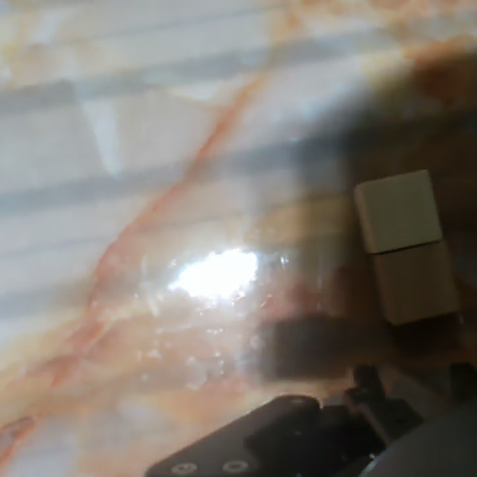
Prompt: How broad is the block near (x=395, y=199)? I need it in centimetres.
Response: Roughly 3.2cm.

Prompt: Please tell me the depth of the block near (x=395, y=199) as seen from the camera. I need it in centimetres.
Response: Around 24.9cm.

